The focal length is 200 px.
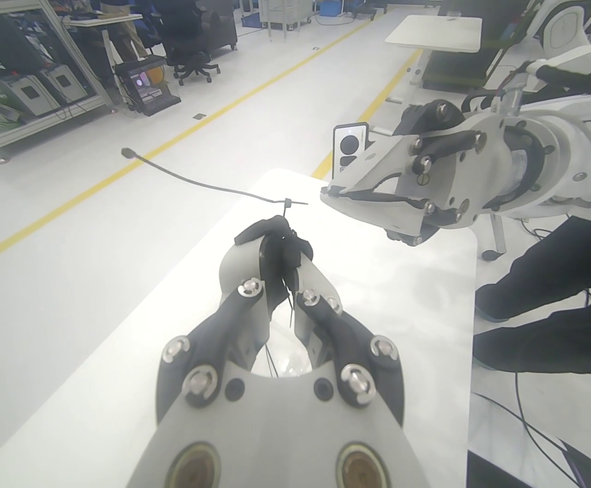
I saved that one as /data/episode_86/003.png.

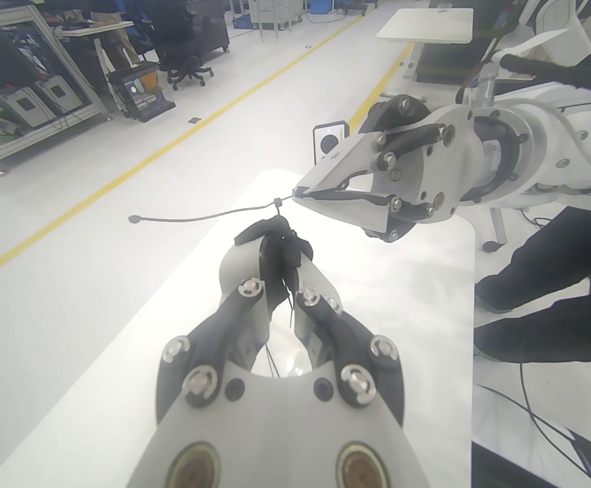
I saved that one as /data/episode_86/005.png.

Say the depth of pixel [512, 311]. Roughly 38.0 inches
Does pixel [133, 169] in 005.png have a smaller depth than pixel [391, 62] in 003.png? Yes
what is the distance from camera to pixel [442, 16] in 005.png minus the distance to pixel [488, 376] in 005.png Roughly 31.0 inches
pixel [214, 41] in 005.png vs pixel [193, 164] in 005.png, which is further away Pixel [214, 41] in 005.png
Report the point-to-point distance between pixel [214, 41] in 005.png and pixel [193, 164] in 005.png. Roughly 119.3 inches
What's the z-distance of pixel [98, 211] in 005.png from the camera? Roughly 62.1 inches
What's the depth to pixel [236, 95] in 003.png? Roughly 102.4 inches
